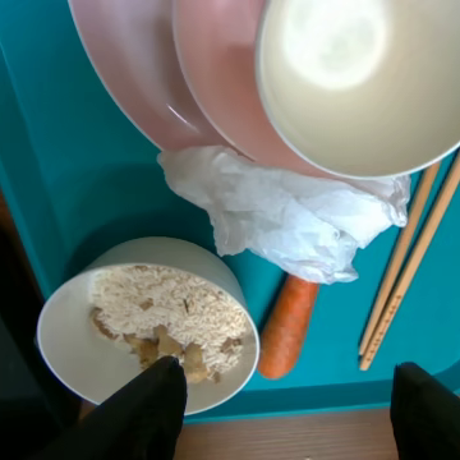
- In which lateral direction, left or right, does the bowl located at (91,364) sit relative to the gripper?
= left
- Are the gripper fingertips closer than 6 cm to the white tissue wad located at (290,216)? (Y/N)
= N
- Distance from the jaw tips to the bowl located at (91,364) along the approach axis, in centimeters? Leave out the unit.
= 12.2
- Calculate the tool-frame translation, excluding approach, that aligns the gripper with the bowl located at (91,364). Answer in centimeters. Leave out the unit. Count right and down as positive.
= [-12.3, 11.5]
